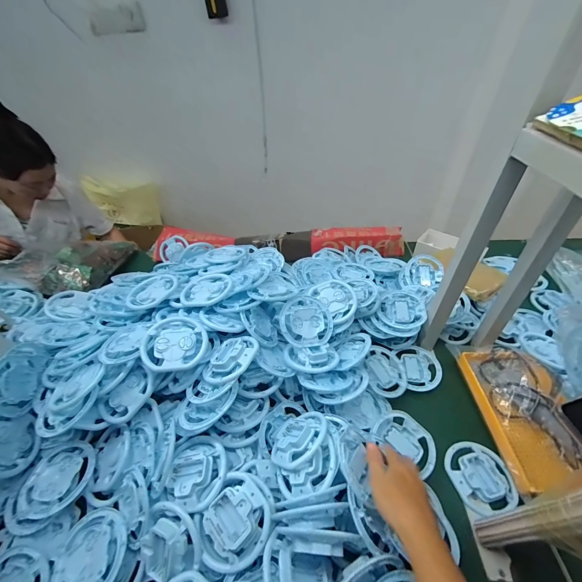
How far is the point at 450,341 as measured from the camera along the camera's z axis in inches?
25.45

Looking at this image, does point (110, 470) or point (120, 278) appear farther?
point (120, 278)

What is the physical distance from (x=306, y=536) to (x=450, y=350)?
46.5 cm

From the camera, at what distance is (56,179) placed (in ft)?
3.201

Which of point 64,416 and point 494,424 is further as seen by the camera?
point 494,424

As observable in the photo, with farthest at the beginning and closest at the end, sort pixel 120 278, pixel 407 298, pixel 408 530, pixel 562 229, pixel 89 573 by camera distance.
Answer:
pixel 120 278, pixel 407 298, pixel 562 229, pixel 89 573, pixel 408 530

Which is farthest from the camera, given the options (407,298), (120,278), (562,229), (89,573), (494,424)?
(120,278)

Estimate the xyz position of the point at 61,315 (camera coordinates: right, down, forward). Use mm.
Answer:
(-509, 54, 608)

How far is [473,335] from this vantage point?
0.648 meters

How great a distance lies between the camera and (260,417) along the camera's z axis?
466 mm

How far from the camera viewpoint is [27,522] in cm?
41.4

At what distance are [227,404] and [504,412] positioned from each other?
1.631 ft

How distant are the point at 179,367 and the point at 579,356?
1.989 feet

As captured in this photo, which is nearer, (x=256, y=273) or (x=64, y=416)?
(x=64, y=416)

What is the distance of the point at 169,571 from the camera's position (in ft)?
1.134

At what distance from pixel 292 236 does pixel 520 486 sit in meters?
0.757

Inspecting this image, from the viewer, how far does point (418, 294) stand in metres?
0.630

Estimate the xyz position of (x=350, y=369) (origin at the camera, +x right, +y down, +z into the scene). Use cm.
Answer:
(11.1, 14.7, 51.0)

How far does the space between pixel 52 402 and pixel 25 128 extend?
898 mm

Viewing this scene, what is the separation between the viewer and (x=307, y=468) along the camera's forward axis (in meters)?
0.389

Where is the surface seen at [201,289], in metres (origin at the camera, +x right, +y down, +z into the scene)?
(-0.181, -0.002, 0.552)

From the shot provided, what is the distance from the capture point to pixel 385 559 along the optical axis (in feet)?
1.103

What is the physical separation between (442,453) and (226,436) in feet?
1.268
